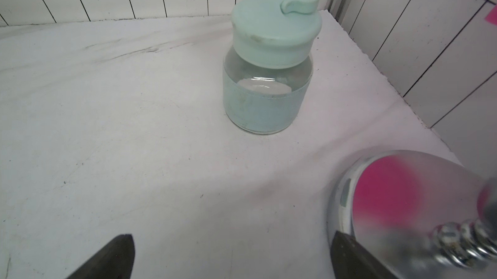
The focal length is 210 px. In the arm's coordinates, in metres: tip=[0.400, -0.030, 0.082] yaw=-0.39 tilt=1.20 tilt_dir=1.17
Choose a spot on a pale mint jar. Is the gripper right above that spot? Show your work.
Pale mint jar: pixel (270, 71)
Where the gripper would land: (230, 274)
Error right in the picture ≈ 0.028 m
Error up in the picture ≈ 0.115 m
Picture right, in the arm's axes = (cos(yaw), sin(yaw)) = (cos(-0.39), sin(-0.39)) = (0.925, -0.380)
Picture up, in the arm's axes = (-sin(yaw), cos(yaw)) = (0.380, 0.925)
Move = error right × picture right + error up × picture up = 0.028 × (0.925, -0.380) + 0.115 × (0.380, 0.925) = (0.070, 0.096) m
Goal = tip + move = (0.400, -0.030) + (0.070, 0.096) = (0.470, 0.066) m
Distance to move = √(0.070² + 0.096²) = 0.119 m
Lined up (within 0.02 m)? 0.119 ≥ 0.02, so no
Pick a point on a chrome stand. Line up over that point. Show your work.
Chrome stand: pixel (408, 198)
Where the gripper would land: (230, 274)
Error right in the picture ≈ 0.134 m
Error up in the picture ≈ 0.043 m
Picture right, in the arm's axes = (cos(yaw), sin(yaw)) = (cos(-0.39), sin(-0.39)) = (0.925, -0.380)
Picture up, in the arm's axes = (-sin(yaw), cos(yaw)) = (0.380, 0.925)
Move = error right × picture right + error up × picture up = 0.134 × (0.925, -0.380) + 0.043 × (0.380, 0.925) = (0.140, -0.011) m
Goal = tip + move = (0.400, -0.030) + (0.140, -0.011) = (0.540, -0.041) m
Distance to move = √(0.140² + (-0.011)²) = 0.140 m
Lined up to begin with (within 0.02 m)? 0.140 ≥ 0.02, so no
